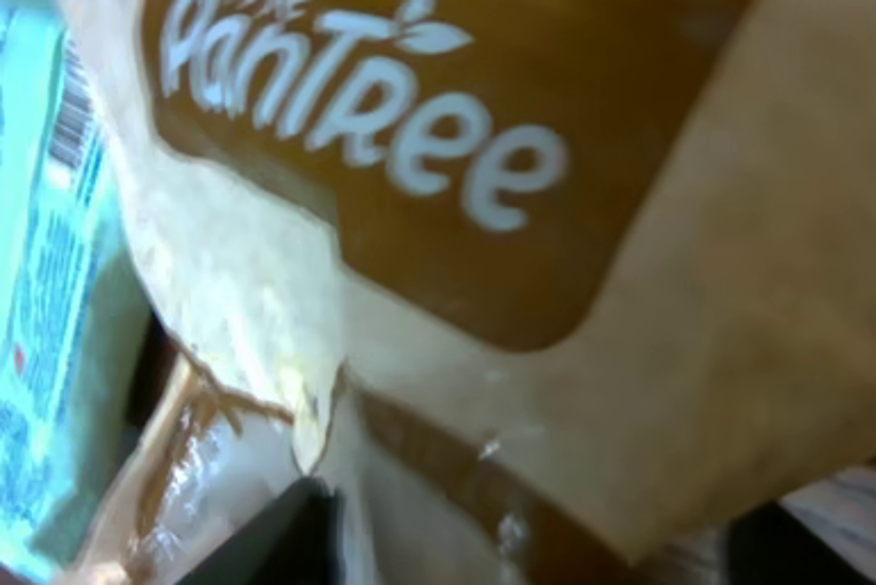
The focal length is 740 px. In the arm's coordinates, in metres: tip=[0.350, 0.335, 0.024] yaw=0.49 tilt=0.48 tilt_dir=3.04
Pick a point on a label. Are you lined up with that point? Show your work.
Label: at (442, 21)
Going straight down, the gripper lands at: (622, 431)
Offset right in the image ≈ -0.001 m
Offset up in the image ≈ 0.060 m
Image right, in the arm's axes = (cos(yaw), sin(yaw)) = (cos(0.49), sin(0.49)) = (0.882, 0.471)
Image up, in the arm's axes = (-sin(yaw), cos(yaw)) = (-0.471, 0.882)
Move = offset right * image right + offset up * image up = -0.001 * (0.882, 0.471) + 0.060 * (-0.471, 0.882) = (-0.029, 0.052) m
Target = tip + move = (0.350, 0.335) + (-0.029, 0.052) = (0.321, 0.387) m
Length of the move = sqrt((-0.029)^2 + 0.052^2) = 0.060 m
Lined up (within 0.02 m)? 0.060 >= 0.02, so no
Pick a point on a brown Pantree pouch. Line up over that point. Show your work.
Brown Pantree pouch: at (563, 33)
Going straight down, the gripper lands at: (622, 431)
Offset right in the image ≈ 0.010 m (as if seen from straight overhead; perspective puts the point's pixel left of the landing spot)
Offset up in the image ≈ 0.058 m
Image right, in the arm's axes = (cos(yaw), sin(yaw)) = (cos(0.49), sin(0.49)) = (0.882, 0.471)
Image up, in the arm's axes = (-sin(yaw), cos(yaw)) = (-0.471, 0.882)
Move = offset right * image right + offset up * image up = 0.010 * (0.882, 0.471) + 0.058 * (-0.471, 0.882) = (-0.018, 0.056) m
Target = tip + move = (0.350, 0.335) + (-0.018, 0.056) = (0.332, 0.391) m
Length of the move = sqrt((-0.018)^2 + 0.056^2) = 0.059 m
Lined up before moving (within 0.02 m)? 0.059 >= 0.02, so no
